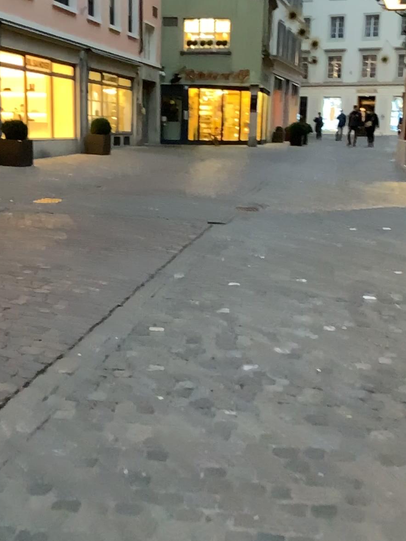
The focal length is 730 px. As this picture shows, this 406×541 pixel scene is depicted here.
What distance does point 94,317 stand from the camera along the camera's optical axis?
467 centimetres

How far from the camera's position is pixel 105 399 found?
11.0 feet

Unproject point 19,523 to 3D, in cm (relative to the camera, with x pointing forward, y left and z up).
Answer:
(230, 58, -80)

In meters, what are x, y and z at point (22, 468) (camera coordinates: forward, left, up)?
(2.66, 0.66, -0.72)

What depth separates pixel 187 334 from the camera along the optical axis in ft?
14.3

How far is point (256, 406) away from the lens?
328cm

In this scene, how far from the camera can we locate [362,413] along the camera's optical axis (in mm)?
3208

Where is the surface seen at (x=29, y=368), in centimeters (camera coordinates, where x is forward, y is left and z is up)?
(371, 88, -50)

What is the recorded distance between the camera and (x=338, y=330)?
14.6 ft

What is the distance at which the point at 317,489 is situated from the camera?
8.34ft

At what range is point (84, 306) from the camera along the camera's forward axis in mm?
4886

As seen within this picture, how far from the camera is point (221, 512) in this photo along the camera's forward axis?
7.81 feet
